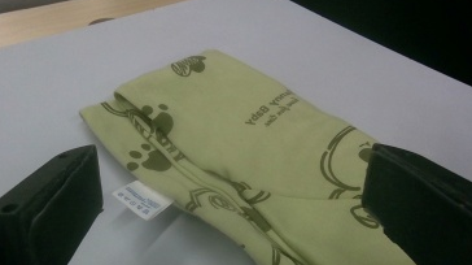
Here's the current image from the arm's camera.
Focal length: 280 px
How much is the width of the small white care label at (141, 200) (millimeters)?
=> 25 millimeters
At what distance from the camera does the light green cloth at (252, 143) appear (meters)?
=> 0.182 meters
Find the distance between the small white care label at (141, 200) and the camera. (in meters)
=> 0.146 meters
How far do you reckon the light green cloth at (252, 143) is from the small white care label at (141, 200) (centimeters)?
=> 7.9 centimeters
